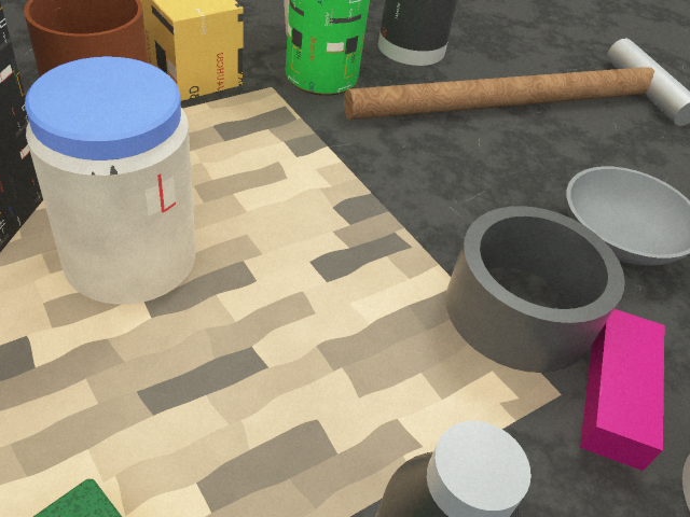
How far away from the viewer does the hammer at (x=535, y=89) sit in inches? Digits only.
23.3
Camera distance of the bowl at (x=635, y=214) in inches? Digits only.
20.1
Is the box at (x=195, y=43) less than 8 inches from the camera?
No.
